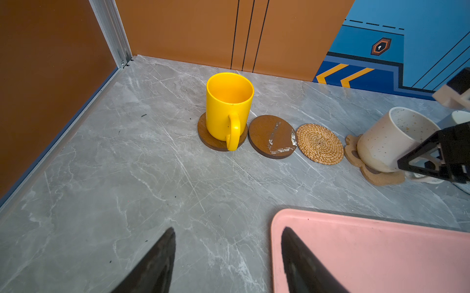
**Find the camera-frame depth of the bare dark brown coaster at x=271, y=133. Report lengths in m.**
About 0.362 m.

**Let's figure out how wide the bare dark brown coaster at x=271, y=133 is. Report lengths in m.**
Around 0.105 m across.

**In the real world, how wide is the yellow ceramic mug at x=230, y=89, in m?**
My estimate is 0.073 m.

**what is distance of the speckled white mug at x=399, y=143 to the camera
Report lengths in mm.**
I'd estimate 280 mm.

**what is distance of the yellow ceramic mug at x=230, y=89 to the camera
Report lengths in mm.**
It's roughly 316 mm from the lens.

